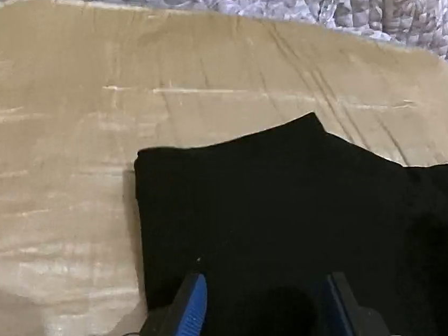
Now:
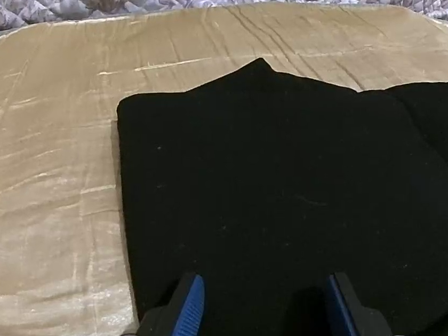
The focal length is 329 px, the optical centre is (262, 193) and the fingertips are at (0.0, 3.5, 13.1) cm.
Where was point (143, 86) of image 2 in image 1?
[163, 120]
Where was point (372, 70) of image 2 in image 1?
[414, 136]
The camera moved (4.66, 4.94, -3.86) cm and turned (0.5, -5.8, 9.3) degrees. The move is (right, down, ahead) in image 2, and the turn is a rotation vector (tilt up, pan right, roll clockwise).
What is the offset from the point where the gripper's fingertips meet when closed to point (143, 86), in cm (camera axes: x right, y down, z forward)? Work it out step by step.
In image 1: (163, 120)
Lens distortion: too large to triangulate
Estimated depth ≈ 23.7 cm
Right of the camera ≈ -9.4 cm
Down from the camera ≈ -8.4 cm
From the fingertips = (right, down, depth) - fingertips = (-9.4, -8.4, 23.7) - (0.0, 3.5, 13.1) = (-9.4, -11.9, 10.6) cm
Would closing now pinch that exact spot? no
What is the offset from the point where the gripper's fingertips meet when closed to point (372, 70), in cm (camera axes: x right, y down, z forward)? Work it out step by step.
In image 1: (414, 136)
Lens distortion: noticeable, but triangulation still works here
With the camera's turn undone = (414, 136) rotated by (-0.5, 5.8, -9.3) degrees = (444, 108)
Parallax in x = 444 - 372 = 72 px
Pixels from centre = 444 - 262 = 182 px
Depth = (focal length * move right - pixels from centre * move ahead) / parallax = (329 * 4.66 - 182 * (-3.86)) / 72 = (1533.14 - (-702.52)) / 72 = 2235.66 / 72 = 31.1 cm
Right of the camera ≈ 11.4 cm
Down from the camera ≈ -12.8 cm
From the fingertips = (right, down, depth) - fingertips = (11.4, -12.8, 31.1) - (0.0, 3.5, 13.1) = (11.4, -16.3, 18.0) cm
Would closing now pinch that exact spot? no
